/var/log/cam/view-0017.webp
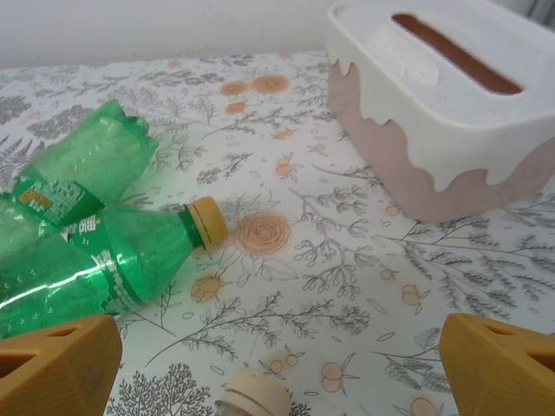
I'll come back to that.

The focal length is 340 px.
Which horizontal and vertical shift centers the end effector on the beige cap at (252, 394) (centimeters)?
left: 1.2, then down: 7.0
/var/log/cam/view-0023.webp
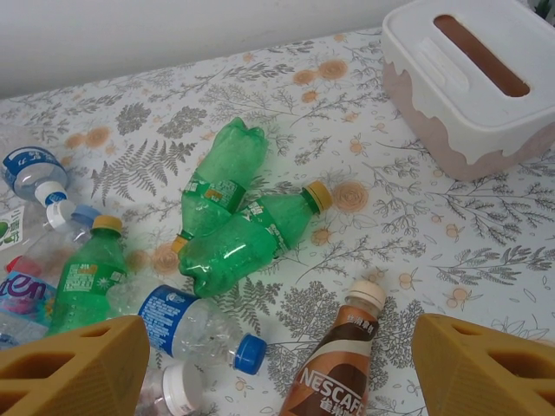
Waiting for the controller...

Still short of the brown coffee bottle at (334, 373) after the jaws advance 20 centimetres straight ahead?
Nope
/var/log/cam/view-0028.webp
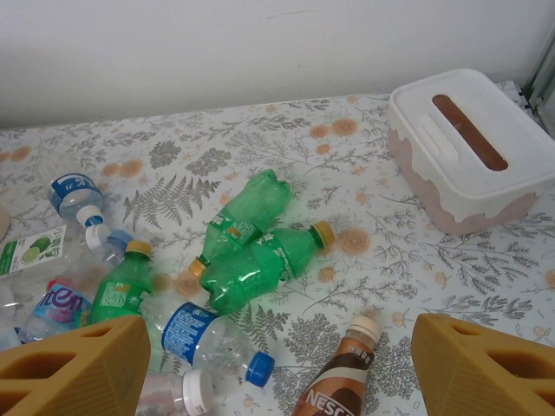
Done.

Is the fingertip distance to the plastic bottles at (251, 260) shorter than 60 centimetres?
Yep
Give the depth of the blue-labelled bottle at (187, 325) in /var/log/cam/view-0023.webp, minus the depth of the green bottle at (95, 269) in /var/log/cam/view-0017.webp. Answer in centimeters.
11.5
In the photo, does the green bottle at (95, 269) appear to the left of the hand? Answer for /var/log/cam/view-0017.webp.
Yep
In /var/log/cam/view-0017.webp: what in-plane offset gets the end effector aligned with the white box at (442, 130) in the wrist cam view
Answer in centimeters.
right: 8.6, then up: 2.9
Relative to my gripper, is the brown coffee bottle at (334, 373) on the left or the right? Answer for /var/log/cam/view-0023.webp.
right
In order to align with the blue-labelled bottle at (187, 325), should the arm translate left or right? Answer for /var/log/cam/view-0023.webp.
left
